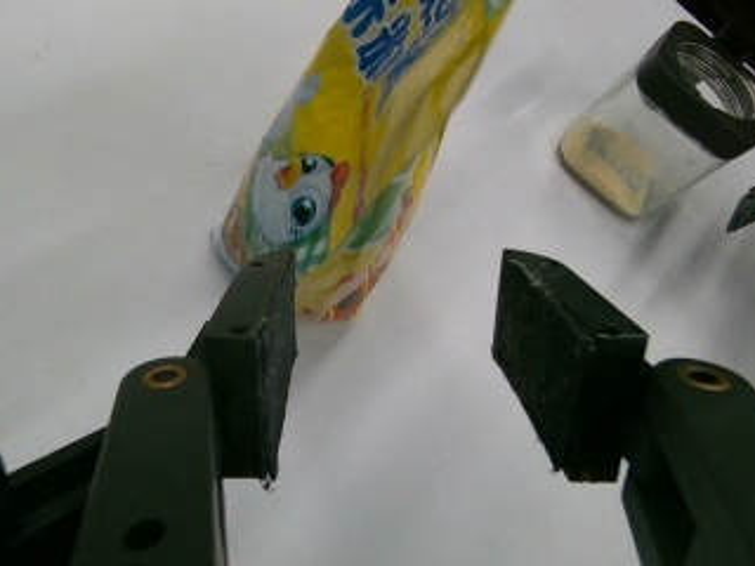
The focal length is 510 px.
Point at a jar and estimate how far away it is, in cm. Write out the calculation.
Location: (678, 119)
Edges: (620, 80), (708, 172)
Span in the image = √((708 - 620)² + (172 - 80)²) = 127 px
True span ≈ 7.1 cm
Distance from the camera = focal length × true span / span in the image = 510 × 7.1 / 127 = 28.5 cm
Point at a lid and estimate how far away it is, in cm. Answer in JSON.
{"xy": [694, 67], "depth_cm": 29.2}
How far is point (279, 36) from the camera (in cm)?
29.0
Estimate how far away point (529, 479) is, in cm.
23.3
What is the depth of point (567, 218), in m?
0.315
